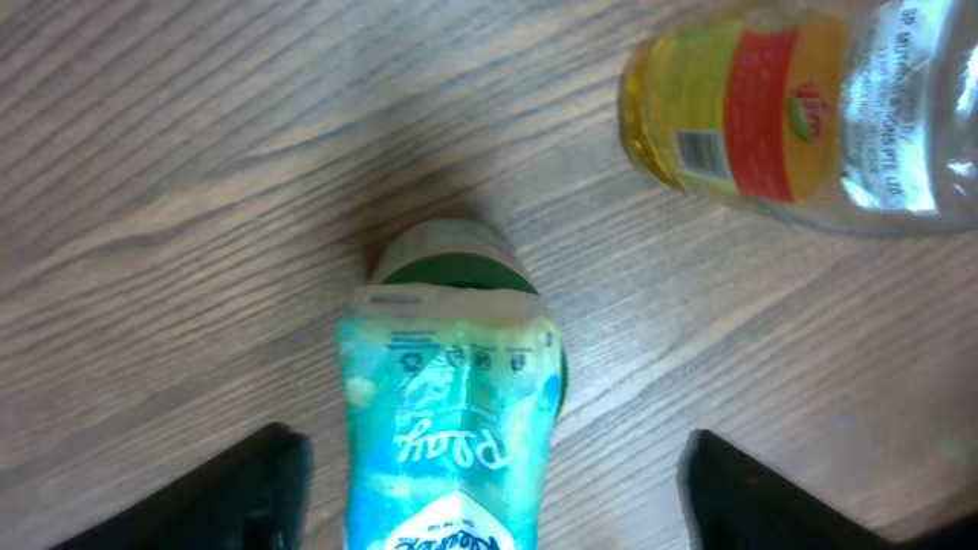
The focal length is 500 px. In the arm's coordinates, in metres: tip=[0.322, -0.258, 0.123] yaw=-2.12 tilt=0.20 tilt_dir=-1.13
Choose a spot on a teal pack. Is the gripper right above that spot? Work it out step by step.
Teal pack: at (450, 350)
Going straight down, the gripper lands at: (477, 397)
Error right in the picture ≈ -0.005 m
Error up in the picture ≈ 0.011 m
Picture right, in the arm's axes = (cos(yaw), sin(yaw)) = (cos(-2.12), sin(-2.12)) = (-0.522, -0.853)
Picture up, in the arm's axes = (-sin(yaw), cos(yaw)) = (0.853, -0.522)
Move = error right · picture right + error up · picture up = -0.005 · (-0.522, -0.853) + 0.011 · (0.853, -0.522) = (0.012, -0.001) m
Target = tip + move = (0.322, -0.258) + (0.012, -0.001) = (0.334, -0.259) m
Distance to move = √(0.012² + (-0.001)²) = 0.012 m
Lined up (within 0.02 m)? 0.012 < 0.02, so yes
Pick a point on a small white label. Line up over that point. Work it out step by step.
Small white label: at (891, 63)
Going straight down, the gripper lands at: (477, 397)
Error right in the picture ≈ 0.072 m
Error up in the picture ≈ 0.072 m
Picture right, in the arm's axes = (cos(yaw), sin(yaw)) = (cos(-2.12), sin(-2.12)) = (-0.522, -0.853)
Picture up, in the arm's axes = (-sin(yaw), cos(yaw)) = (0.853, -0.522)
Move = error right · picture right + error up · picture up = 0.072 · (-0.522, -0.853) + 0.072 · (0.853, -0.522) = (0.024, -0.099) m
Target = tip + move = (0.322, -0.258) + (0.024, -0.099) = (0.346, -0.357) m
Distance to move = √(0.024² + (-0.099)²) = 0.102 m
Already lined up (within 0.02 m)? 0.102 ≥ 0.02, so no
